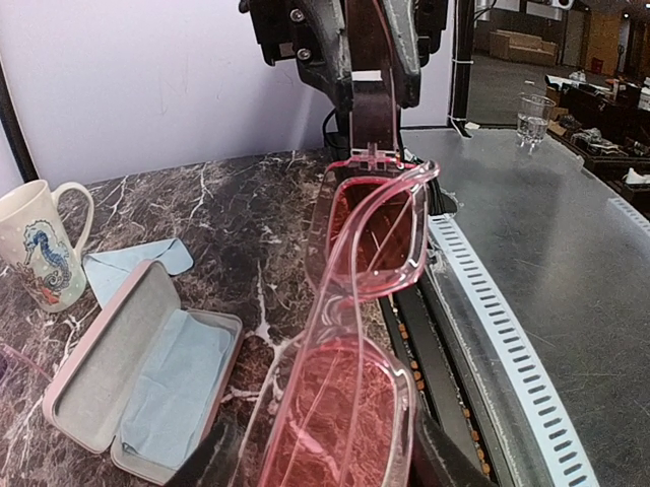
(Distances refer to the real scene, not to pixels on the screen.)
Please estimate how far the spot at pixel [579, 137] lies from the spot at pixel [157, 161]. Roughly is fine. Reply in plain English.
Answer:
In the real scene, the spot at pixel [579, 137] and the spot at pixel [157, 161] are separated by 3137mm, point to point.
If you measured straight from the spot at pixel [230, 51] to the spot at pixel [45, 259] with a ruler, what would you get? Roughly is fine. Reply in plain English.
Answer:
The distance separating the spot at pixel [230, 51] and the spot at pixel [45, 259] is roughly 496mm.
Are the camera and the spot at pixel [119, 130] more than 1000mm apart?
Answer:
No.
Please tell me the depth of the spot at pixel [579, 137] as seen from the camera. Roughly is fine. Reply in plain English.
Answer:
In this image, the depth of the spot at pixel [579, 137] is roughly 2298mm.
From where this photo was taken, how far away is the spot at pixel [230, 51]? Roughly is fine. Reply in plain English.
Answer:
The spot at pixel [230, 51] appears at a camera distance of 583mm.
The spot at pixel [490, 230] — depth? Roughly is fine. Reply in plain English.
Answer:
The scene depth at the spot at pixel [490, 230] is 406mm.
